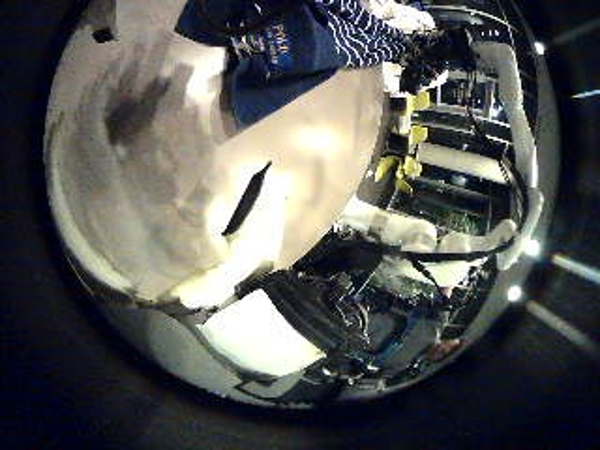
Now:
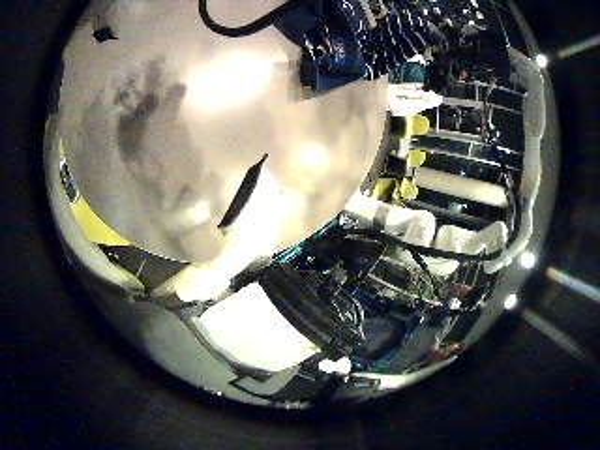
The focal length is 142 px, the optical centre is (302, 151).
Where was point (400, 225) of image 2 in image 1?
[398, 235]
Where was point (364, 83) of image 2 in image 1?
[349, 71]
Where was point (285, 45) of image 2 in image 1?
[195, 57]
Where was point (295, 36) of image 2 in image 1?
[208, 36]
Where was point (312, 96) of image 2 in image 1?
[255, 120]
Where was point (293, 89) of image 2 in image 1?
[218, 122]
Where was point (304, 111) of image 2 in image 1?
[246, 147]
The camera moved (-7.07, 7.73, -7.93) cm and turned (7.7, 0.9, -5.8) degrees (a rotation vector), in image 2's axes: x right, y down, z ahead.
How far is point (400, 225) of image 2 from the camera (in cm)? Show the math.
Match in image 1: (398, 235)
Lens distortion: too large to triangulate
Depth ~ 35.3 cm
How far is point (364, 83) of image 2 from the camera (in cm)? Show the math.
Match in image 1: (349, 71)
Lens distortion: too large to triangulate
Depth ~ 36.4 cm
